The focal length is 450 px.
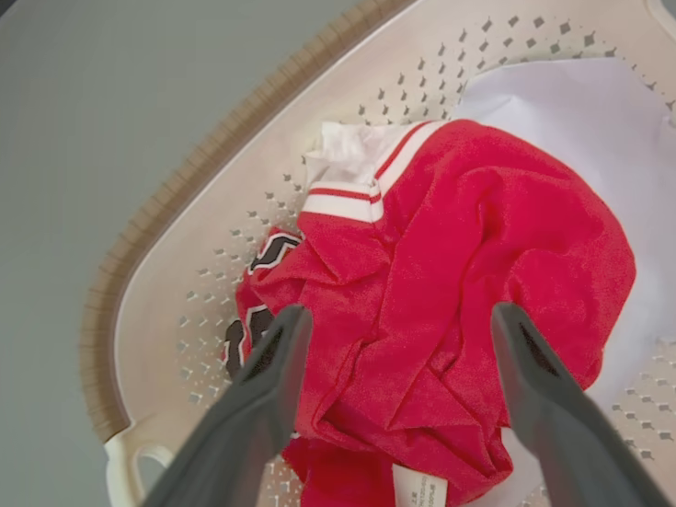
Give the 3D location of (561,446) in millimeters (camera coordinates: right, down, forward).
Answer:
(36, 31, 66)

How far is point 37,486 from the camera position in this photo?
37.8 centimetres

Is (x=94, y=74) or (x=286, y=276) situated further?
(x=94, y=74)

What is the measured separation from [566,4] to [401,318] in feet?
0.537

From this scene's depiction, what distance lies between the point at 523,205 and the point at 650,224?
109mm

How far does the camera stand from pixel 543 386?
7.6 centimetres

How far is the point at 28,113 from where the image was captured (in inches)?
16.76

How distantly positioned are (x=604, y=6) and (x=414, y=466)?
23.1 centimetres

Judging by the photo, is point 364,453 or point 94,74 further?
point 94,74

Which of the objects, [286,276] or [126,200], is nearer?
[286,276]

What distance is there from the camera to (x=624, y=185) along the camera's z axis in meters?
0.253

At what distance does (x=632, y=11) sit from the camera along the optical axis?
0.185 m

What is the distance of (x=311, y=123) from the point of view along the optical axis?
21.7cm

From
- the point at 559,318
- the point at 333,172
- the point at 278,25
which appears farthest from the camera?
the point at 278,25

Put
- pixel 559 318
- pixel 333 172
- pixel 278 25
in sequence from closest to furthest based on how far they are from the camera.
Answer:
pixel 559 318, pixel 333 172, pixel 278 25

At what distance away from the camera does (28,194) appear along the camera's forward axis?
16.40 inches

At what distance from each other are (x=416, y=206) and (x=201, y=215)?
3.95 inches

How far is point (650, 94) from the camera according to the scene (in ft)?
0.674

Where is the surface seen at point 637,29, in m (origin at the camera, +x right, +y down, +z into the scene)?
(0.134, -0.101, 0.190)

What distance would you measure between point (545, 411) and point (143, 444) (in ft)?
0.587

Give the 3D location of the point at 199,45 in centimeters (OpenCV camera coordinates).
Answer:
(-11.5, -17.4, 40.2)

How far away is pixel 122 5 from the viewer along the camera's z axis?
415 millimetres

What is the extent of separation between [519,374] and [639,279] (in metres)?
0.240
